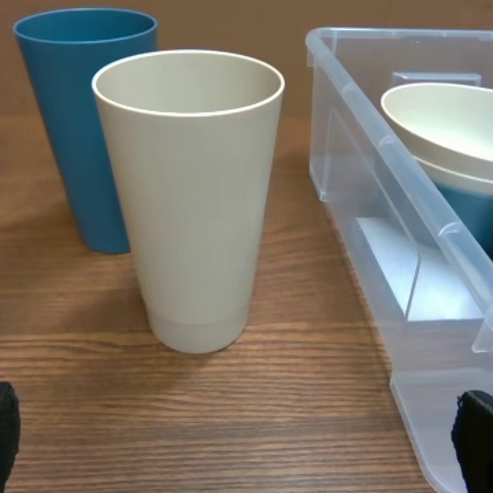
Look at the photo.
What would it take, sideways and vertically, for the arm to point at the dark blue cup at [111, 26] (cm)?
9.2 to the left and 7.5 up
Which is closer, the blue bowl at [489, 214] or the white bowl at [479, 130], to the gripper fingertips?
blue bowl
Forward gap along the gripper's pointing direction between gripper tips and the dark blue cup at [111, 26] (cm)? Digits only.
28.0
